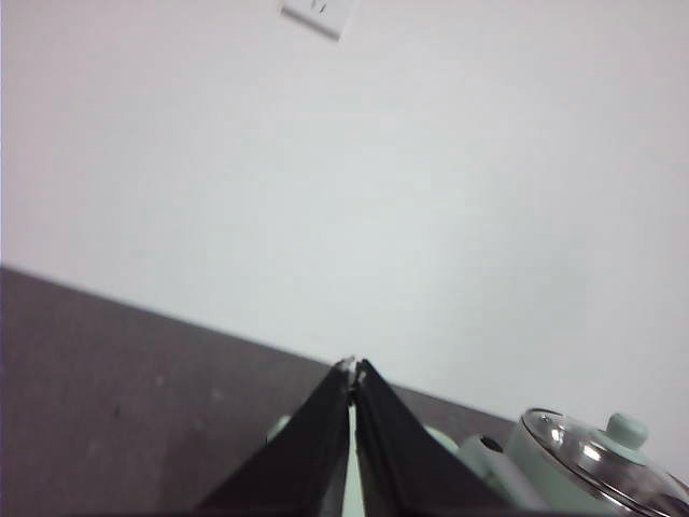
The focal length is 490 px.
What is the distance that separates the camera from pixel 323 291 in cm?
77.3

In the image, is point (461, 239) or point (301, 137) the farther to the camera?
point (461, 239)

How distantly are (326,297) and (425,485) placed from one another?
709 mm

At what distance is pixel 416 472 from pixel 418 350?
78.2 cm

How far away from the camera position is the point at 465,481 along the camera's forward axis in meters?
0.07

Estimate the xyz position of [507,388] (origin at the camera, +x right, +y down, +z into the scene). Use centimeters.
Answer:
(28.5, 23.8, 90.1)

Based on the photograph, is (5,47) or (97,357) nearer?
(97,357)

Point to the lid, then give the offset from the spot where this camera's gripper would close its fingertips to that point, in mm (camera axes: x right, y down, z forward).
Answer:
[598, 448], offset (213, 136, 305)

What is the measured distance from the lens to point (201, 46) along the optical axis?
66.0 cm

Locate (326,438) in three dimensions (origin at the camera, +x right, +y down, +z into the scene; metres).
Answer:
(-0.004, 0.031, 0.084)

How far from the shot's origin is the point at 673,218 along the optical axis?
89.9 cm

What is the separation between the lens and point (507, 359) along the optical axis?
88.6cm

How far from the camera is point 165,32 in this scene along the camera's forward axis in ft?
2.12

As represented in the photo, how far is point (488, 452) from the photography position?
0.39 meters

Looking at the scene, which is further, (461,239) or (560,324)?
(560,324)

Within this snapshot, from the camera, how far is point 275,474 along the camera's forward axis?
7.5cm

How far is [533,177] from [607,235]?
0.19m

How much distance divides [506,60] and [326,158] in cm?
32.0
